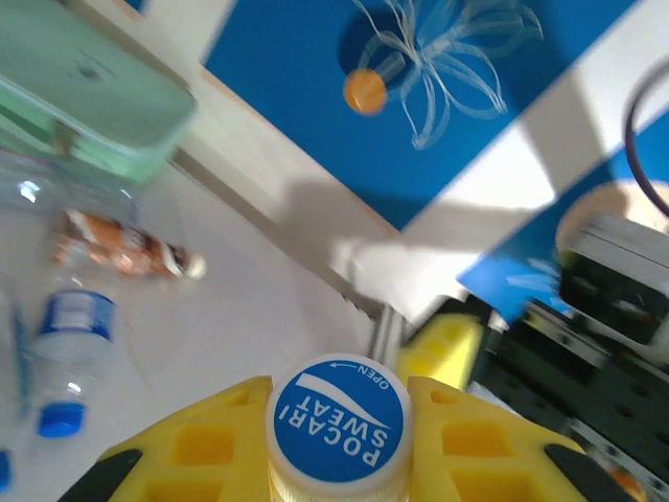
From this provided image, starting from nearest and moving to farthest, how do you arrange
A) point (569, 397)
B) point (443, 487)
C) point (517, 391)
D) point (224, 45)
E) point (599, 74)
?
point (443, 487) < point (569, 397) < point (517, 391) < point (599, 74) < point (224, 45)

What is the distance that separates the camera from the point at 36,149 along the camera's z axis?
17.43 inches

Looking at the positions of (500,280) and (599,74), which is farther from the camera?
(500,280)

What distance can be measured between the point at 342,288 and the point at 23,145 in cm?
49.3

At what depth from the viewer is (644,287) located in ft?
0.459

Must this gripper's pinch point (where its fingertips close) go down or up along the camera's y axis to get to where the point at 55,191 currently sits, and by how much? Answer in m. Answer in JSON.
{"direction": "up", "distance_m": 0.097}

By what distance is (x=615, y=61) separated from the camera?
1.674 ft

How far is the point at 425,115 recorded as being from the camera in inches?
23.42

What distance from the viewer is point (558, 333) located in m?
0.202

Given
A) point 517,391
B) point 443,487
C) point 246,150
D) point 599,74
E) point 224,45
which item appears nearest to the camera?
point 443,487

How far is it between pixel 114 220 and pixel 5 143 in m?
0.147

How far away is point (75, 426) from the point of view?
0.314 m

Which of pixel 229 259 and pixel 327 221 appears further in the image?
pixel 327 221

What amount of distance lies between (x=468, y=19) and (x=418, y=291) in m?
0.429

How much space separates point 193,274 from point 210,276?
0.037m

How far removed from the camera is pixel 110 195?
1.525 feet

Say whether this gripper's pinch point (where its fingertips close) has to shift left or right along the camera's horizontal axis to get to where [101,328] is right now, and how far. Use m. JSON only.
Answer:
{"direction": "left", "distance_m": 0.204}

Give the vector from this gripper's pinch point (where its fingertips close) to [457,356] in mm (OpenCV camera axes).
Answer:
(58, 17, 108)

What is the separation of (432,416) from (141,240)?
1.434ft

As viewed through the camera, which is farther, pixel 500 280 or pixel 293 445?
pixel 500 280

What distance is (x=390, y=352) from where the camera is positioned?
26.56 inches

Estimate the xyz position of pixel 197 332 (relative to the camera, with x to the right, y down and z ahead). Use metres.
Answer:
(-0.160, 0.095, 0.475)

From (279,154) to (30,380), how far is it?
1.544 ft

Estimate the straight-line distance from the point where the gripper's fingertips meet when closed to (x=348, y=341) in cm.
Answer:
54.8

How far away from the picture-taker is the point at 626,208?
1.917 feet

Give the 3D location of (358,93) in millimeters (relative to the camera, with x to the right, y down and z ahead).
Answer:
(34, -230, 603)

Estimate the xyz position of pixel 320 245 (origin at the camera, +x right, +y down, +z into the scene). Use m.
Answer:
(-0.027, -0.009, 0.743)
